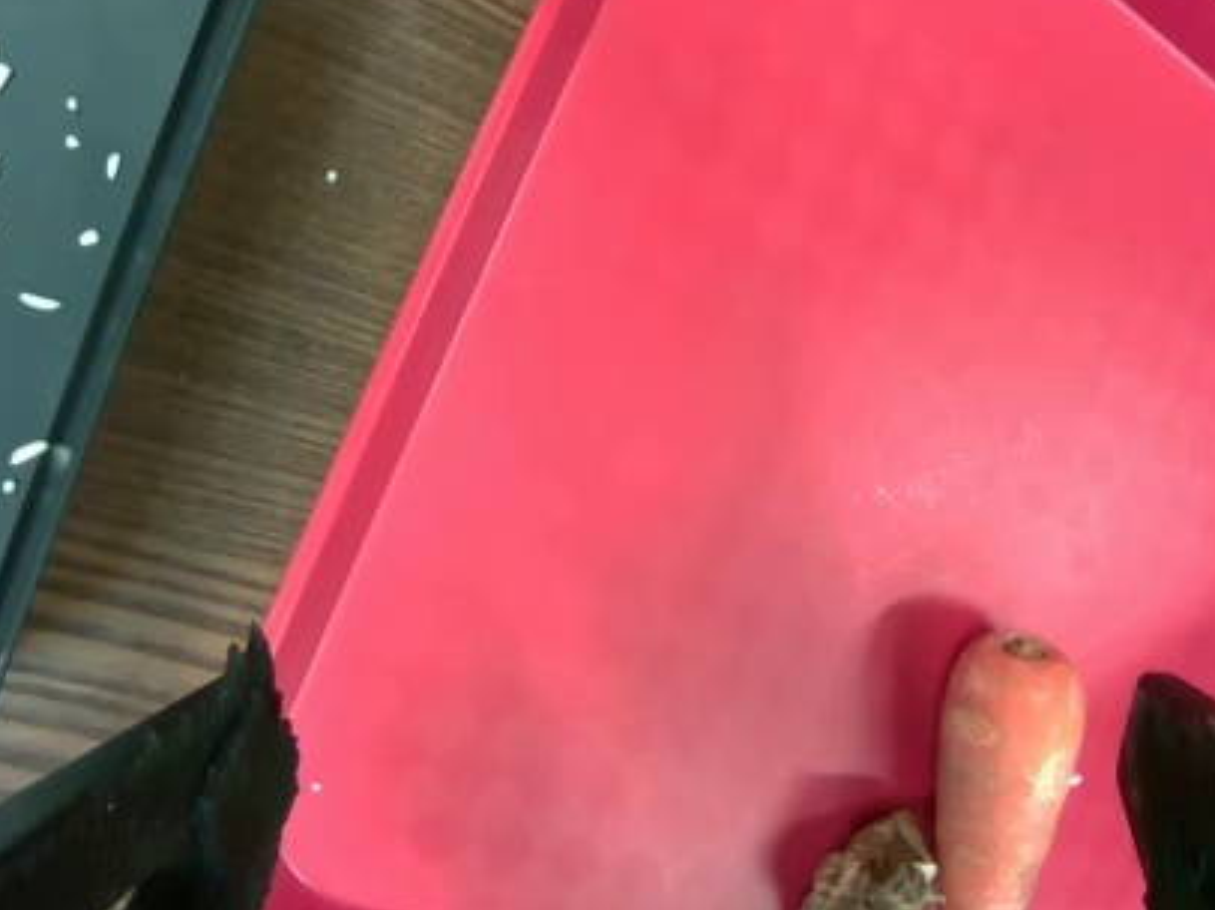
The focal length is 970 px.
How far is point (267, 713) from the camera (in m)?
0.091
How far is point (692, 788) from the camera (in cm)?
24.1
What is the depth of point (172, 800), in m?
0.075
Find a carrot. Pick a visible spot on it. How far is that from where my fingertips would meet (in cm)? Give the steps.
Where the fingertips would meet: pixel (699, 725), depth ≈ 9.5 cm
Carrot: pixel (1015, 692), depth ≈ 24.2 cm
Forward = object depth - fingertip depth = 24.2 - 9.5 = 14.7 cm
Right of the fingertips ≈ 7.8 cm
Down from the fingertips ≈ 4.4 cm
Total distance = sqrt(forward^2 + right^2 + down^2) = sqrt(14.7^2 + 7.8^2 + 4.4^2) = 17.2 cm
